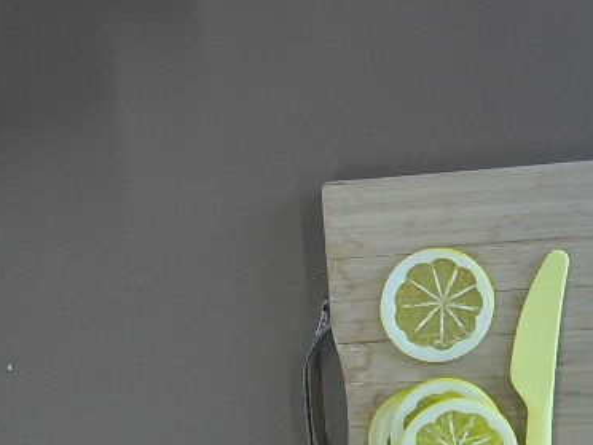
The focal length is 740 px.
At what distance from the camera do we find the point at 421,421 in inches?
13.21

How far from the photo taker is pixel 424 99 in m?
0.381

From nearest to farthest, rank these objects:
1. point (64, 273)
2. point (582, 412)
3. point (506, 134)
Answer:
point (582, 412)
point (506, 134)
point (64, 273)

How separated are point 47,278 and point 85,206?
1.70 inches

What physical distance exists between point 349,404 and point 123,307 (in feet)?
0.427

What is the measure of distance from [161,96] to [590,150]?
0.221 m

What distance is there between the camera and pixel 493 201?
35.9 cm

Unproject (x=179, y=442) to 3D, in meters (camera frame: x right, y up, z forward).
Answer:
(-0.062, -0.116, 0.389)

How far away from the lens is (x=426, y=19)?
382 mm

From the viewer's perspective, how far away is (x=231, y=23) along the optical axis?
39.4cm

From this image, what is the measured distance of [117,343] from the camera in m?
0.395

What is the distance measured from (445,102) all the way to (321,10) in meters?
0.079

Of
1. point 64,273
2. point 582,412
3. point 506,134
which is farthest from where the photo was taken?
point 64,273

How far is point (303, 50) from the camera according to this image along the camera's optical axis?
390mm

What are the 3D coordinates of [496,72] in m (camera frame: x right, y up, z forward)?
(0.101, 0.076, 0.377)

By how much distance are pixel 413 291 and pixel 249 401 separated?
4.16 inches

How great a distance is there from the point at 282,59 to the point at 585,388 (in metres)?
0.224

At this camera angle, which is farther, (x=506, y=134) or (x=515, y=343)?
(x=506, y=134)

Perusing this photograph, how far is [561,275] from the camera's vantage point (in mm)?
349

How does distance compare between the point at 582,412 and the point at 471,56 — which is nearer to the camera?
the point at 582,412

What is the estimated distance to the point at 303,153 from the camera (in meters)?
0.387

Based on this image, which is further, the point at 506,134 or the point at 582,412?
the point at 506,134

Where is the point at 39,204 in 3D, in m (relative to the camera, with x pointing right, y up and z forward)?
(-0.135, 0.009, 0.403)
